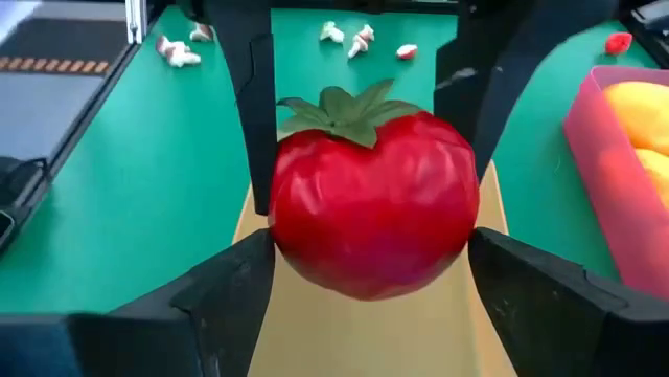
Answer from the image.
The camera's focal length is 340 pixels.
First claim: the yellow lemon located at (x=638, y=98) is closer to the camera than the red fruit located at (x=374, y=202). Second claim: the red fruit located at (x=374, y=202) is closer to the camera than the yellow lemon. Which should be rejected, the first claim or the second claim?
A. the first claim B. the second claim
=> A
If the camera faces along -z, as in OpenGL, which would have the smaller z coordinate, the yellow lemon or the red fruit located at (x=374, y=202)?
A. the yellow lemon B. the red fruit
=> A
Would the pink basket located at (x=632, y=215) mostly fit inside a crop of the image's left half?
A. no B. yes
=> A
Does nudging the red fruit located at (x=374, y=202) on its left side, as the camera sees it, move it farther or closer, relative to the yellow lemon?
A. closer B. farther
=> A
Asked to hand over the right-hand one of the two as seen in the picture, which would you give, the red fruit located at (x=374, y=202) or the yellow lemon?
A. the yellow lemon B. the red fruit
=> A
